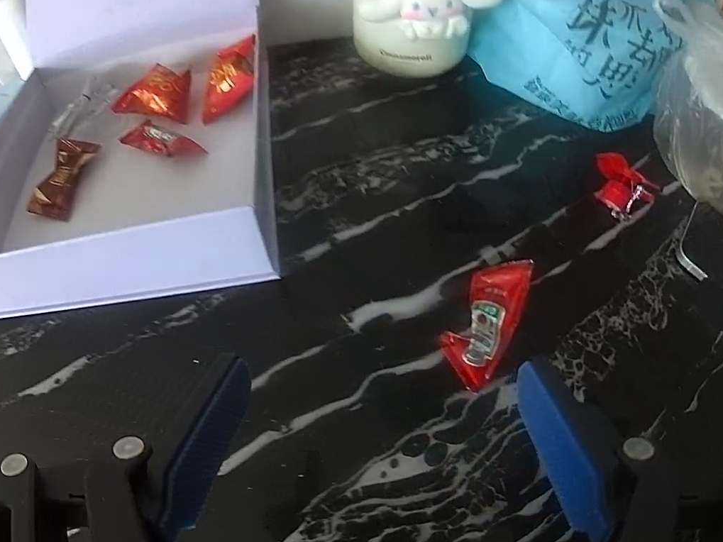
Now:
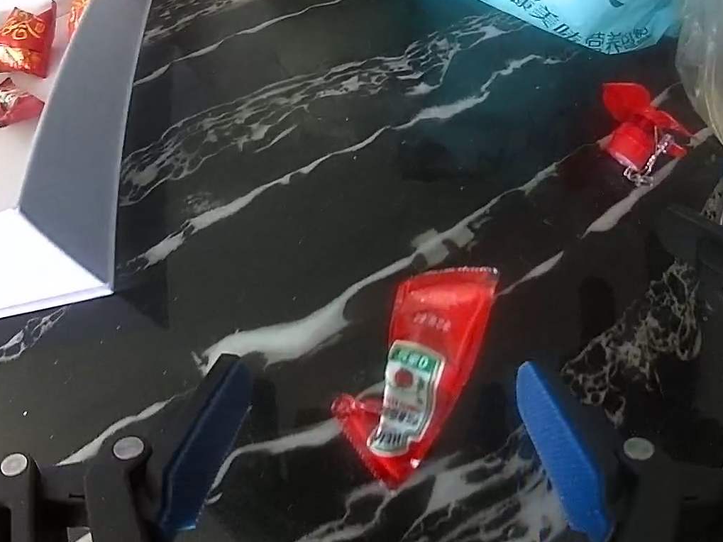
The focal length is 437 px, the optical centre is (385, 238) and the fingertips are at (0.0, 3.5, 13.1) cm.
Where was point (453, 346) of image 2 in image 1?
[508, 304]
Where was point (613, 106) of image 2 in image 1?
[604, 169]
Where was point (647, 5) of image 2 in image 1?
[632, 94]
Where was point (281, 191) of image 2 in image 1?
[395, 219]
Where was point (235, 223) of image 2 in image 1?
[366, 237]
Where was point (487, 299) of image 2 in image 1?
[527, 278]
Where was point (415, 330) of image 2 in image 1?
[486, 295]
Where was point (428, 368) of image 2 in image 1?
[495, 315]
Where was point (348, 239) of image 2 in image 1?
[439, 249]
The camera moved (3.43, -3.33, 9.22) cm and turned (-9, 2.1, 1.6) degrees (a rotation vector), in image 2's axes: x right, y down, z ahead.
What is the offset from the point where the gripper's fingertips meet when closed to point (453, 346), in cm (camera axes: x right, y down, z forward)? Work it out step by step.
In image 1: (508, 304)
Lens distortion: small
Without the rotation = (508, 304) rotated by (9, -2.1, -1.6) degrees = (490, 231)
Shift in y = 231 − 346 = -115 px
Pixels from centre = 231 − 238 = -7 px
Depth = (focal length × move down − pixels from centre × move ahead) ÷ shift = (437 × (-3.33) − (-7) × 9.22) ÷ (-115) = (-1455.21 − (-64.54)) ÷ (-115) = -1390.67 ÷ (-115) = 12.1 cm
Right of the camera = (x − centre x) × depth ÷ focal length = (453 − 385) × 12.1 ÷ 437 = 1.9 cm
Down from the camera = (y − centre y) × depth ÷ focal length = (346 − 238) × 12.1 ÷ 437 = 3.0 cm
Offset = (right, down, depth) − fingertips = (1.9, 3.0, 12.1) − (0.0, 3.5, 13.1) = (1.9, -0.5, -1.0) cm
Between the fingers? yes
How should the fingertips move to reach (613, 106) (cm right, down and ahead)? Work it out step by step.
In image 1: (604, 169)
Lens distortion: too large to triangulate
Depth ≈ 17.5 cm
Right of the camera ≈ 10.5 cm
Down from the camera ≈ -6.1 cm
Offset = (right, down, depth) − fingertips = (10.5, -6.1, 17.5) − (0.0, 3.5, 13.1) = (10.5, -9.6, 4.4) cm
Between the fingers? no
